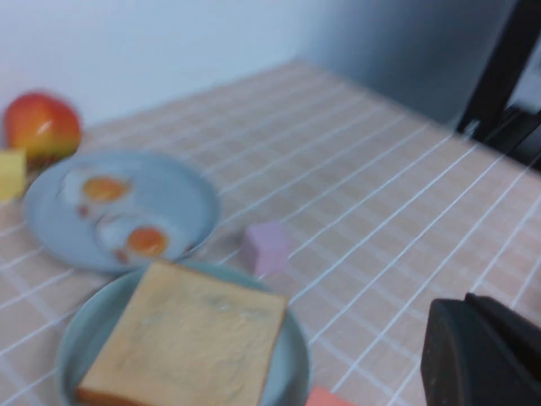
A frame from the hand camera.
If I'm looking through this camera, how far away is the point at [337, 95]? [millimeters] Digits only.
873
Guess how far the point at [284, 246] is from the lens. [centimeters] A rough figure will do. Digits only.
48
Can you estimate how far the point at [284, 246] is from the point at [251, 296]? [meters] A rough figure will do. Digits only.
0.09
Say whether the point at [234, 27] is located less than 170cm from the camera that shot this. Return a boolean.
True
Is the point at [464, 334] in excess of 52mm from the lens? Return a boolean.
True
